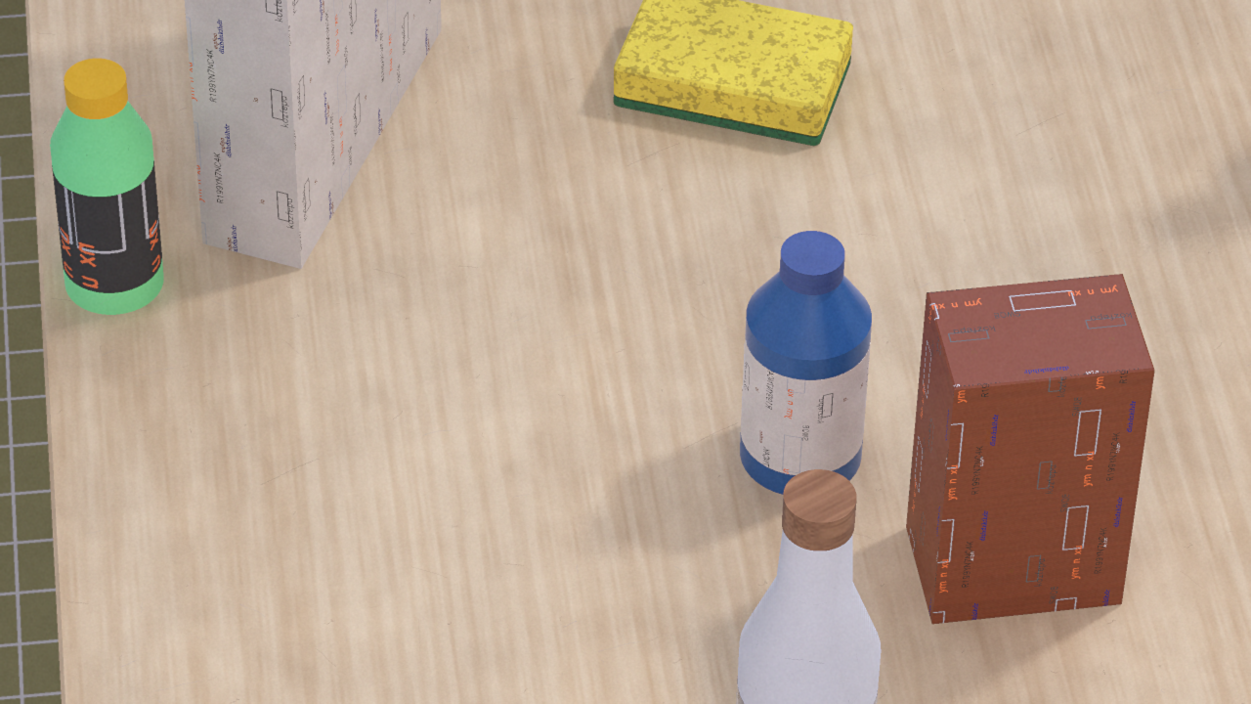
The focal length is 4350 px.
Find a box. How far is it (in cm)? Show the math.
Pixel: (1027, 447)
Endpoints: (914, 438), (1142, 458)
Span in the image = √((1142 − 914)² + (458 − 438)²) = 229 px
Actual span ≈ 10.9 cm
Depth = focal length × actual span ÷ span in the image = 4350 × 10.9 ÷ 229 = 207.1 cm
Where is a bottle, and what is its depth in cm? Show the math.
Pixel: (804, 367)
Endpoints: (744, 359), (868, 366)
Span in the image = √((868 − 744)² + (366 − 359)²) = 124 px
Actual span ≈ 5.8 cm
Depth = focal length × actual span ÷ span in the image = 4350 × 5.8 ÷ 124 = 203.5 cm
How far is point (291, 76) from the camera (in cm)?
210.7
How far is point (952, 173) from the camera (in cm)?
225.5
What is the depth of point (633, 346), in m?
2.16
